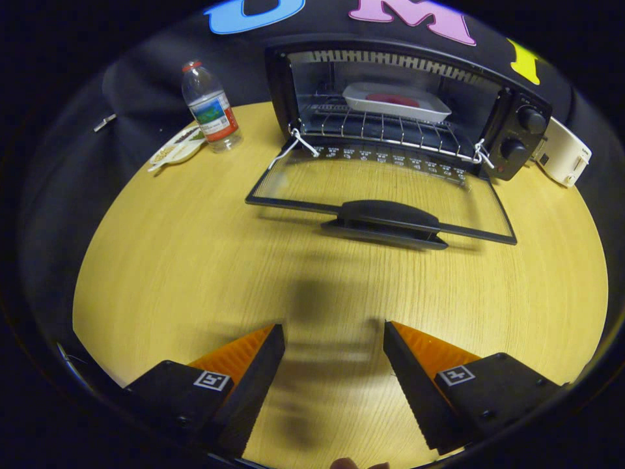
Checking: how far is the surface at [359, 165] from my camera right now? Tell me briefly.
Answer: 25.4 centimeters from the camera.
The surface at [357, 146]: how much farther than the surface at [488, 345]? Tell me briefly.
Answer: Something like 11.3 centimeters.
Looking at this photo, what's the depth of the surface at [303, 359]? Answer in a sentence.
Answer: The surface at [303, 359] sits about 15.5 centimeters away.
